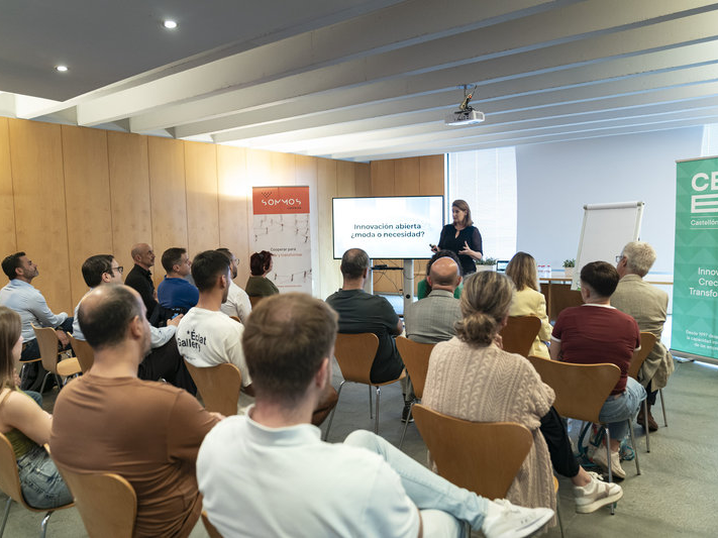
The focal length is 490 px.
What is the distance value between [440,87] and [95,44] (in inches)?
119

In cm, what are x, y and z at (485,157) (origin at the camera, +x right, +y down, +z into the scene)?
(256, -225, 987)

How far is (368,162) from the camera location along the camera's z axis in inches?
444

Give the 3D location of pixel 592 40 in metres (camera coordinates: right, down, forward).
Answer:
(1.92, -1.88, 4.01)

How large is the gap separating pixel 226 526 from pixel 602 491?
2135mm

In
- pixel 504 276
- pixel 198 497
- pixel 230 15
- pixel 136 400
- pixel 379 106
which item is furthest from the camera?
pixel 379 106

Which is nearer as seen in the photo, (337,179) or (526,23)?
(526,23)

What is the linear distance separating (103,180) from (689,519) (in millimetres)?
7059

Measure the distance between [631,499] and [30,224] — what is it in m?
6.65

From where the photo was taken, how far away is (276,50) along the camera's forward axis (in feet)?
13.9

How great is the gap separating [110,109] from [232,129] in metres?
1.92

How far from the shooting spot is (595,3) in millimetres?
3398

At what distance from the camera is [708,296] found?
4.91 meters

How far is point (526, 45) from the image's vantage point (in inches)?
145

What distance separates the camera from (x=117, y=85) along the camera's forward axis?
194 inches

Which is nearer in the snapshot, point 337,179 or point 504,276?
point 504,276

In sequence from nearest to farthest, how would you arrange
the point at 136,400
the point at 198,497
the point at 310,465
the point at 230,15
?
the point at 310,465 < the point at 136,400 < the point at 198,497 < the point at 230,15

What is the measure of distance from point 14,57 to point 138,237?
3.54 m

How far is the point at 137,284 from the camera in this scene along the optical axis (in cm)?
481

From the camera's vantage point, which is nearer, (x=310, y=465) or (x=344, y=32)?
(x=310, y=465)

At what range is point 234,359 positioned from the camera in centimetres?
254

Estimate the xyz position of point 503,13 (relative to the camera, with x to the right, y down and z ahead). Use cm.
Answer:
(91, -162, 308)

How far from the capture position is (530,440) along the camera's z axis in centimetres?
159
